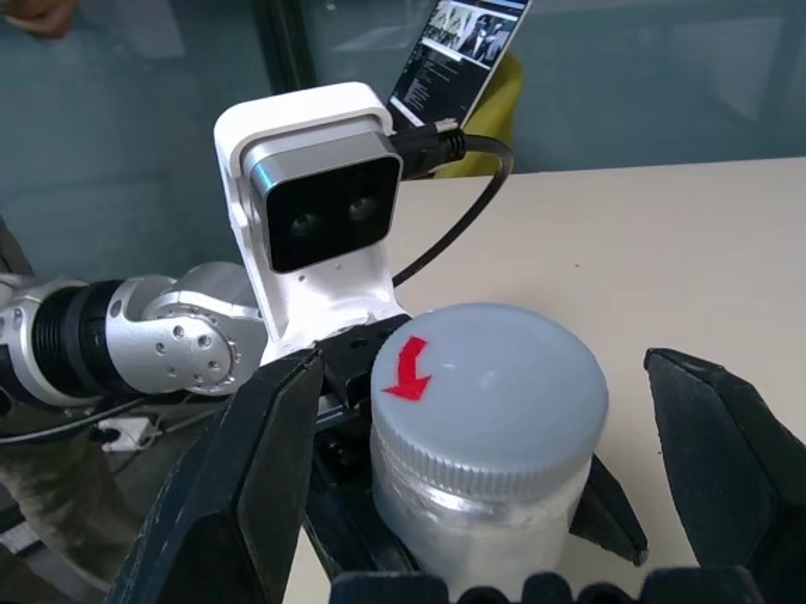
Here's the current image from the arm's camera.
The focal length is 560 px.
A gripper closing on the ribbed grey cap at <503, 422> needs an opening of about 1.9 inches.
